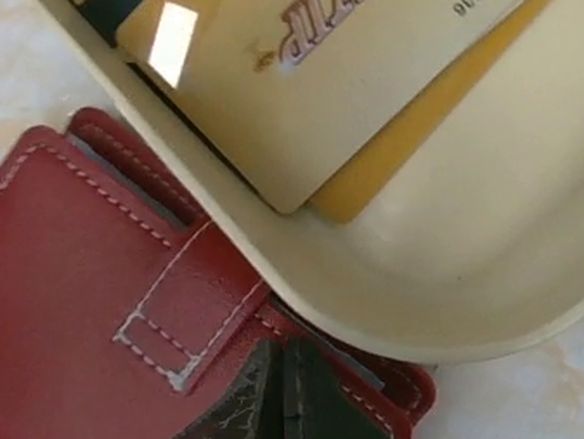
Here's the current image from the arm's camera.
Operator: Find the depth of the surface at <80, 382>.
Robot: 6.2in
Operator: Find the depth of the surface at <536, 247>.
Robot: 6.1in
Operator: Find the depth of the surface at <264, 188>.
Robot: 6.5in
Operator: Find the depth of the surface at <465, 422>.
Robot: 6.4in
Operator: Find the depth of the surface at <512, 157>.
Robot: 6.4in
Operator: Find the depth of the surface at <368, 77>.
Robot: 6.2in
